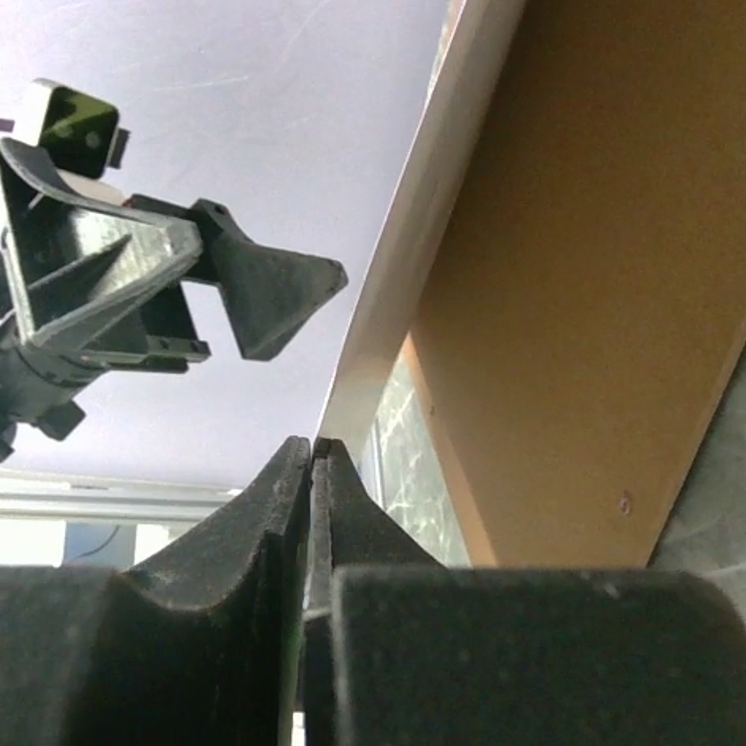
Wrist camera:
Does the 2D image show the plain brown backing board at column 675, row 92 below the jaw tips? no
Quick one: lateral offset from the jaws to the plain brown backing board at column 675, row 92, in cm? 8.6 cm right
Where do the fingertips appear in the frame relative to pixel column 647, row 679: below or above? above
